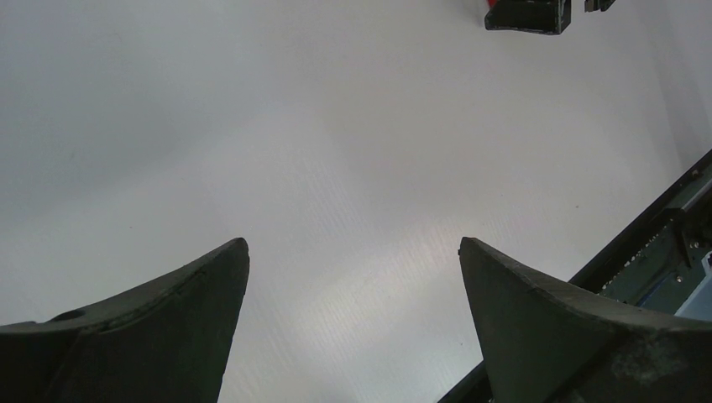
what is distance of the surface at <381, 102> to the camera 12.0 inches or so.
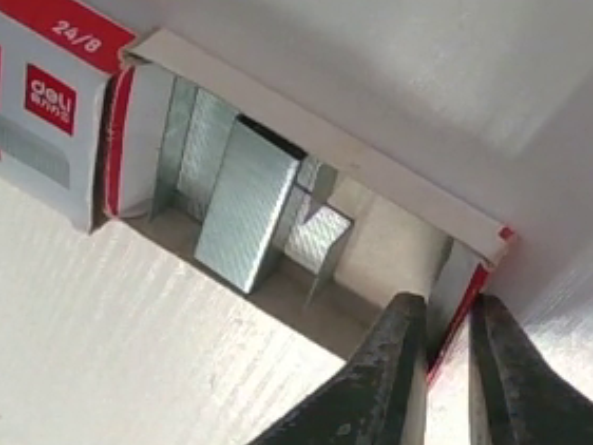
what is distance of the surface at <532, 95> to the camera 4.8 inches or so.
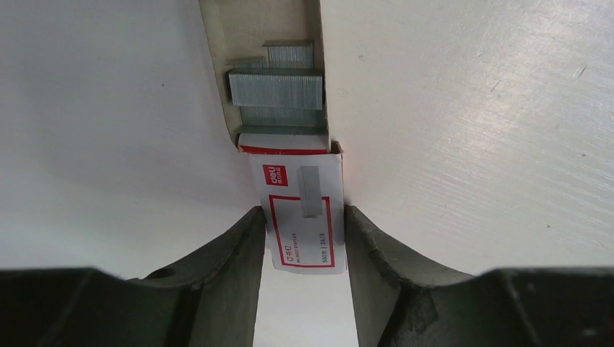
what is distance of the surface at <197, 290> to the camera 2.1 inches or so.
